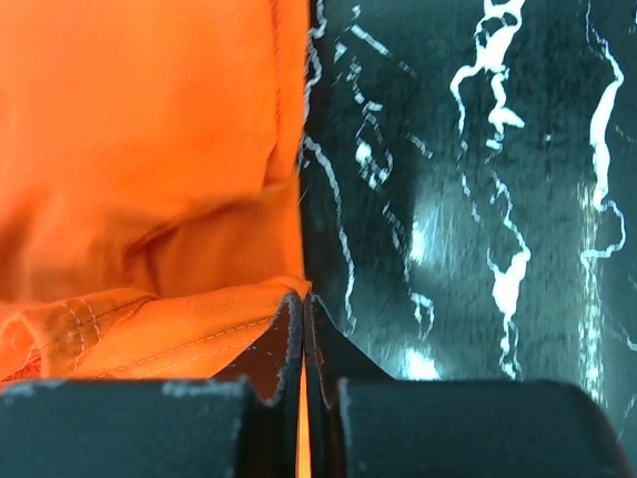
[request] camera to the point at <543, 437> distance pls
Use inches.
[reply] Around 1.2 inches.
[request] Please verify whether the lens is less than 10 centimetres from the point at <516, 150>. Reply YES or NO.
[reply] NO.
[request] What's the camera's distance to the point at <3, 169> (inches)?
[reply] Around 7.5 inches.
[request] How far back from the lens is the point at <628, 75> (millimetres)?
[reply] Around 167 millimetres.
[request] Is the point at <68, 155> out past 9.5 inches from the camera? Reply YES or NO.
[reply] NO.
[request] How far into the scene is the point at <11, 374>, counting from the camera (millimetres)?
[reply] Around 163 millimetres.
